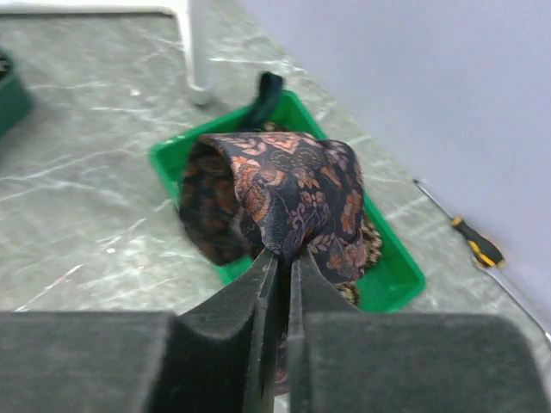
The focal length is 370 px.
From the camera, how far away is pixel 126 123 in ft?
1.96

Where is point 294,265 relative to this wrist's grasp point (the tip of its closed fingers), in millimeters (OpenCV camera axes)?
(1, 0, -34)

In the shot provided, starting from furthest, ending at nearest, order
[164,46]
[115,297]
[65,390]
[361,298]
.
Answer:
[164,46] → [361,298] → [115,297] → [65,390]

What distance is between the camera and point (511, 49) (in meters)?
0.40

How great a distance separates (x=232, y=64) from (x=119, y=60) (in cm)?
18.7

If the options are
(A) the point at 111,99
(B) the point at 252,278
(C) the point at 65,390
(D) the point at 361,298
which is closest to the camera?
(C) the point at 65,390

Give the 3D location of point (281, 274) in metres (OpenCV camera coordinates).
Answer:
(0.002, 0.023, 0.126)

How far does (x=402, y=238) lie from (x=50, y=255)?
20.40 inches

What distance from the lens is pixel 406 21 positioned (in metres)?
0.48

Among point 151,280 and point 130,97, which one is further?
point 130,97

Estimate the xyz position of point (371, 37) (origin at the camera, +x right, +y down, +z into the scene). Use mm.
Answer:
(142, -250, 540)

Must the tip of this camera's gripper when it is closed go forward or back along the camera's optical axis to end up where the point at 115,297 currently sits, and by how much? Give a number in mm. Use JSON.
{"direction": "forward", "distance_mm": 362}

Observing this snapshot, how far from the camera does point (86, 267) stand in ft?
1.70

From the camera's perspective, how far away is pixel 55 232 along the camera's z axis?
0.53 m

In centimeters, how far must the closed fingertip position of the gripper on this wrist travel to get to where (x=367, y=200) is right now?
43.0

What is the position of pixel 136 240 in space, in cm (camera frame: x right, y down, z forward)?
(-19.4, 4.8, 54.0)

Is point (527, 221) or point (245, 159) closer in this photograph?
point (245, 159)

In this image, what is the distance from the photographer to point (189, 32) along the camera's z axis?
1.595 ft

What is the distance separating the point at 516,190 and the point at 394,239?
0.18 m

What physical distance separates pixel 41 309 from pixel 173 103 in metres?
0.35

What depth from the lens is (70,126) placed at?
0.58 m

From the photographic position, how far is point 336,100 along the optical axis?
681mm

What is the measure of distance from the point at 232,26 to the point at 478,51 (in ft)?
1.46

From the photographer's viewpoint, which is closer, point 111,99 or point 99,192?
point 99,192

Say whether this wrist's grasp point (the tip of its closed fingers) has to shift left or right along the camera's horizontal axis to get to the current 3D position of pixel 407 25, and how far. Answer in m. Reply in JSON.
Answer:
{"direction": "right", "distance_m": 0.172}

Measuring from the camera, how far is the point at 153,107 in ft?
2.02

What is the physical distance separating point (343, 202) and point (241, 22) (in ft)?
2.13
